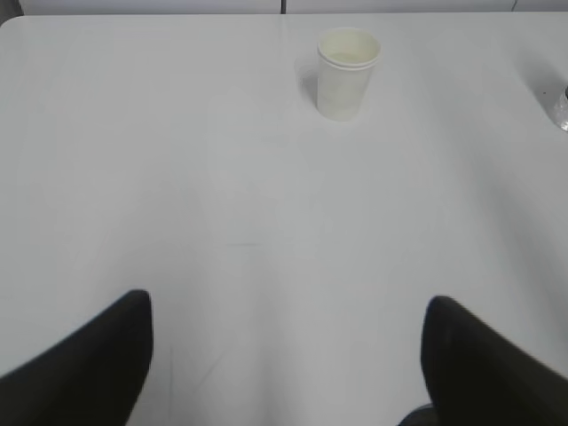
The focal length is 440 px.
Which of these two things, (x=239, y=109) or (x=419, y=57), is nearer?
(x=239, y=109)

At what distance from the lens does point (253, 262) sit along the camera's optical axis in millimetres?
396

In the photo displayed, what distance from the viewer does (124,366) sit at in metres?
0.101

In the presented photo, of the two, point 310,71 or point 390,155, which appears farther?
point 310,71

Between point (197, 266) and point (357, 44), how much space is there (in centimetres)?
31.2

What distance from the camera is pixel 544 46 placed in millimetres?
652

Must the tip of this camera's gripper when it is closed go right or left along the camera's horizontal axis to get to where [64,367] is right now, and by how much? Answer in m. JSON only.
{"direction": "left", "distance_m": 0.042}

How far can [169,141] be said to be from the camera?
48.9 centimetres

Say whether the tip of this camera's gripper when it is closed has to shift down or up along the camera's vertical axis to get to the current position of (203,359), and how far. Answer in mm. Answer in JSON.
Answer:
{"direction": "down", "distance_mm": 93}

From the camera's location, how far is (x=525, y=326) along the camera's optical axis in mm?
368

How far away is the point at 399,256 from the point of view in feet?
1.332

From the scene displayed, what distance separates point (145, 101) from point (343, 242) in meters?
0.300

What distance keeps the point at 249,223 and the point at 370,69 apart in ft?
0.695

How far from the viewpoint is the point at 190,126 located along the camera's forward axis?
50.7 centimetres

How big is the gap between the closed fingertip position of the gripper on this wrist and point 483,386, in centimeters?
5.0

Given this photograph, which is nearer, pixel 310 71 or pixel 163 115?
pixel 163 115

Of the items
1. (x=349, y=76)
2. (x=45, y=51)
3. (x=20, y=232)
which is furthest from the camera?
(x=45, y=51)

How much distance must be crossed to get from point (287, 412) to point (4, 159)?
1.246 ft

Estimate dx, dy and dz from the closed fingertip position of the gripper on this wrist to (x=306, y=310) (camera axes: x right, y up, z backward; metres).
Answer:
(0.017, -0.063, -0.248)

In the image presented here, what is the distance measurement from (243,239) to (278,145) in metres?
0.133

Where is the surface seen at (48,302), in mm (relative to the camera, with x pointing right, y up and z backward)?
(-194, -85, -362)

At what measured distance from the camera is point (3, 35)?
60.5 centimetres

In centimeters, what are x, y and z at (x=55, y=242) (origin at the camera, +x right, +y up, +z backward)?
(-20.7, -4.0, -39.8)

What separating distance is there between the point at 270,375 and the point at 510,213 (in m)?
0.291

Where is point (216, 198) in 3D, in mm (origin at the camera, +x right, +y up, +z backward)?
(-68, 0, -441)

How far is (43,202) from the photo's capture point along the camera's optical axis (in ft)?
1.397

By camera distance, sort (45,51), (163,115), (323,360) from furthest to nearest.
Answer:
1. (45,51)
2. (163,115)
3. (323,360)
